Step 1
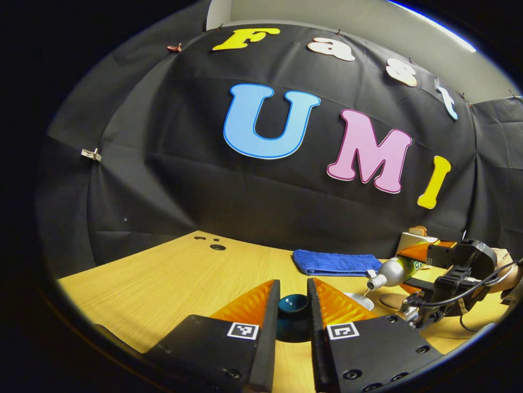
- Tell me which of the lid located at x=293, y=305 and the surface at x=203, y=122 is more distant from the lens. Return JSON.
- {"answer": "surface at x=203, y=122"}
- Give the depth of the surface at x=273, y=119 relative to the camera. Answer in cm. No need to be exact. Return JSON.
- {"answer_cm": 59}
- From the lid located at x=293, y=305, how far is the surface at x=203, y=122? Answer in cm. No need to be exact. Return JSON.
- {"answer_cm": 69}
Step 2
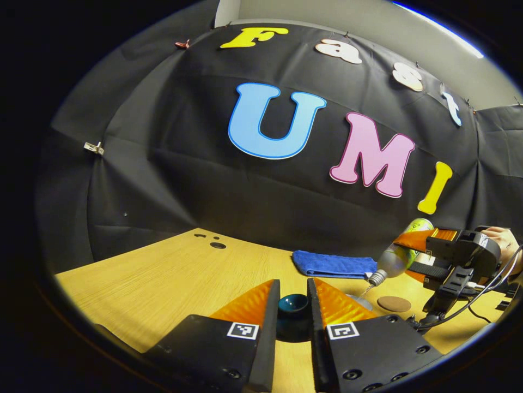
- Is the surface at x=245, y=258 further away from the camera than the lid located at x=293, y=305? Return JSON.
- {"answer": true}
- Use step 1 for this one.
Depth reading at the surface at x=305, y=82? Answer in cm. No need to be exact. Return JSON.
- {"answer_cm": 56}
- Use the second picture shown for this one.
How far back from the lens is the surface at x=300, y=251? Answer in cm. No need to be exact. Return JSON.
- {"answer_cm": 63}
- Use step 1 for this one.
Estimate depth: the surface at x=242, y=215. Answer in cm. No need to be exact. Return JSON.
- {"answer_cm": 68}
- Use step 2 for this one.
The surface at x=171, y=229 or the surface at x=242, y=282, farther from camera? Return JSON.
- {"answer": "surface at x=171, y=229"}
